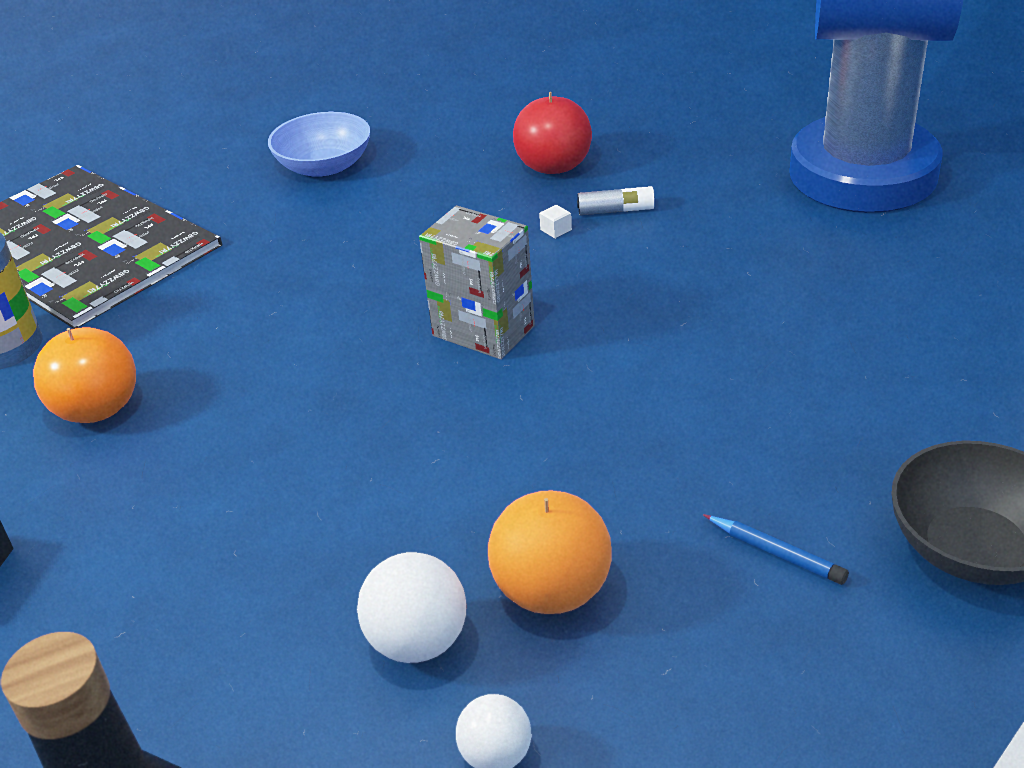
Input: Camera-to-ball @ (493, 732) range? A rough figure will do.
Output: 677 millimeters
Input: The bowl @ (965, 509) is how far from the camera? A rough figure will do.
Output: 829 millimeters
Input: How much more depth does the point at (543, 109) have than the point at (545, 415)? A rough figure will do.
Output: 239 millimeters
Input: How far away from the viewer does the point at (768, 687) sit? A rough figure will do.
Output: 735 millimeters
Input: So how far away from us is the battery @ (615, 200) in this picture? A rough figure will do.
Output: 1143 millimeters
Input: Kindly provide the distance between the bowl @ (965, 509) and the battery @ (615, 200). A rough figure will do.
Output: 455 millimeters
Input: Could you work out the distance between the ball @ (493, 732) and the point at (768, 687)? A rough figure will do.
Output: 173 millimeters
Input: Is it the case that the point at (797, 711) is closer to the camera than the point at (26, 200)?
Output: Yes
